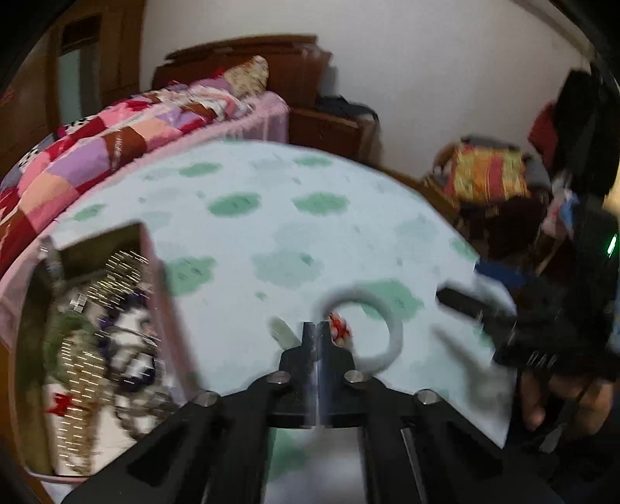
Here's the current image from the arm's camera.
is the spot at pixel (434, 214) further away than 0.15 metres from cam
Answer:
yes
